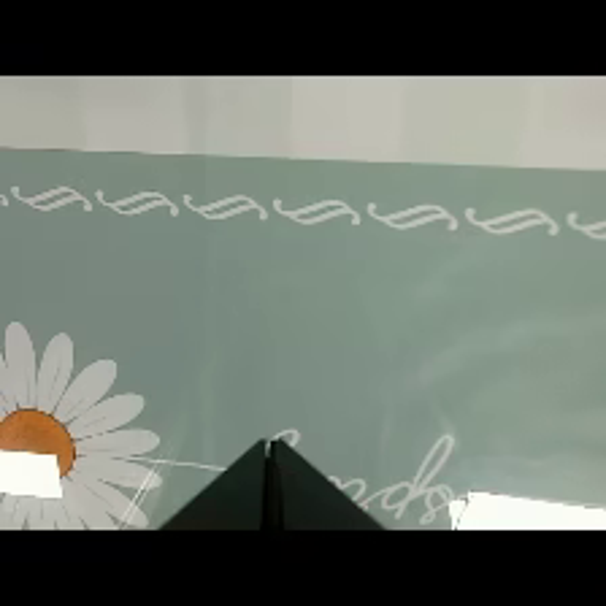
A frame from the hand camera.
**how far away is the spot at pixel column 58, row 93 from the camera in this shot**
23.7 centimetres

**What's the length of the vector from the spot at pixel column 242, row 323 to the spot at pixel column 390, row 461?**
8.9 centimetres

**What distance is the spot at pixel column 87, row 155 from the camera at?**
24.4 centimetres

**What depth does the camera see the spot at pixel column 390, row 461 at?**
27.0 centimetres

